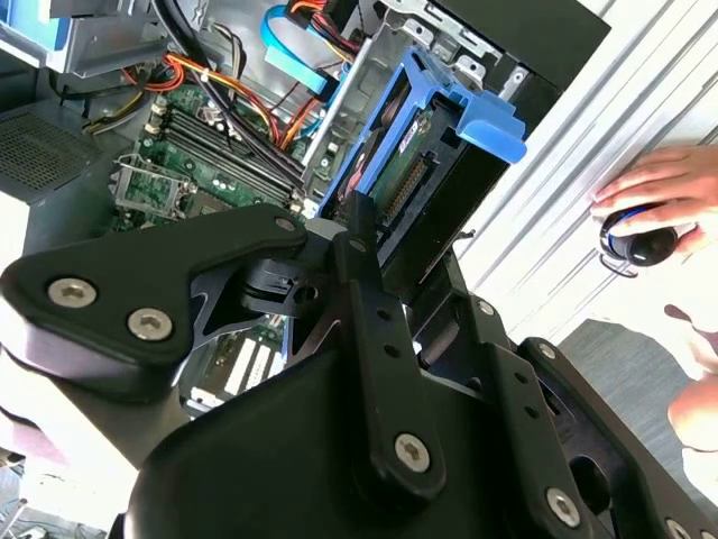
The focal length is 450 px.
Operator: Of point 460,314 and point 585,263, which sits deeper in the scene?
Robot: point 585,263
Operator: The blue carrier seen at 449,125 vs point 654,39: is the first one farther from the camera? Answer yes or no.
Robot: no
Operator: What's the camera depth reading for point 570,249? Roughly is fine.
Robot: roughly 48 centimetres
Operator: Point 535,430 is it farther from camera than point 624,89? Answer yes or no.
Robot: no
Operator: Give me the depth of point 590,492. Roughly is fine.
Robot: roughly 9 centimetres
